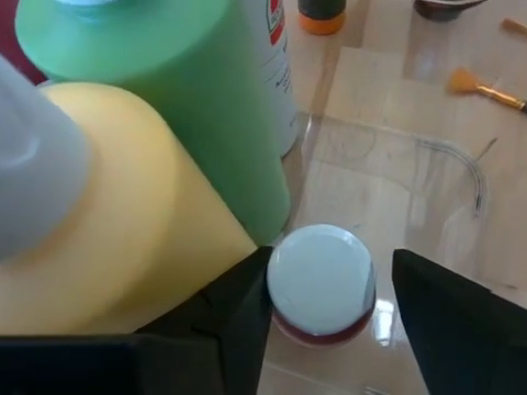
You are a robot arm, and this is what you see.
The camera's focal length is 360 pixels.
If the end effector should aim straight at the green bottle at 165,48, what in-plane move is needed? Answer in a sentence.

Shift 3.7 cm left and 6.0 cm up.

In this picture, how far from the camera is the green bottle at 165,48? Tell me briefly.

About 7.0 cm.

Calculate the end-effector-frame translation, excluding approach, that aligns the gripper with the yellow bottle at 82,258. Reply in plain English.

Needs 4.2 cm left and 3.0 cm up to point at the yellow bottle at 82,258.

how much to nudge the hand left or right for the white cap at 19,155
Tell me briefly.

Just about 4.1 cm left.

Seen from my wrist camera, is the white cap at 19,155 above or below my line, and how far? Answer in a sentence.

Move 4.7 cm up.

